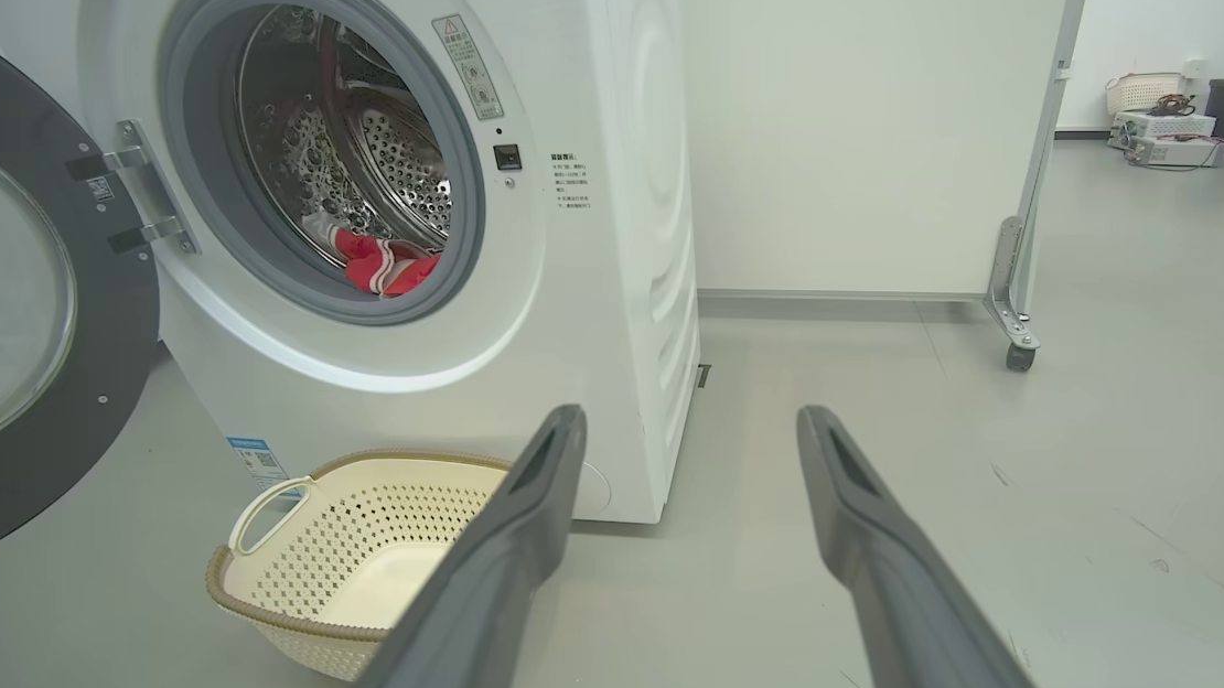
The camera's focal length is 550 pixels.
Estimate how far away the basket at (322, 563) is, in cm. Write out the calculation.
True size ≈ 23.6 cm
Opposite edges: (268, 637), (405, 452)
Apparent size = √((405 - 268)² + (637 - 452)²) = 230 px
Distance = focal length × true size / apparent size = 550 × 23.6 / 230 = 56.4 cm
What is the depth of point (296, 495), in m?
0.607
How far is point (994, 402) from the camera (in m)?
0.930
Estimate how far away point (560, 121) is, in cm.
43.4
